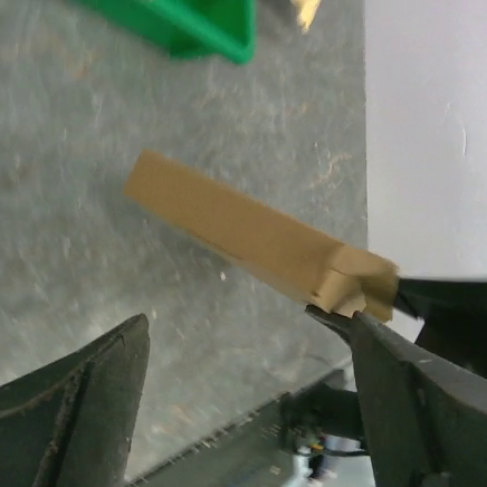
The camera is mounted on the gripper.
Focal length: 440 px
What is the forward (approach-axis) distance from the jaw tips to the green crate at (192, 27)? 23.6 cm.
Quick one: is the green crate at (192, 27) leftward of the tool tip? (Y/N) Y.
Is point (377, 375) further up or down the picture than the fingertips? Down.
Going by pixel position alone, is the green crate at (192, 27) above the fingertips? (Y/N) Y.
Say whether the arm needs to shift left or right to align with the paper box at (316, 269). Right.
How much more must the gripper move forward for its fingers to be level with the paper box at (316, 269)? 5.7 cm.
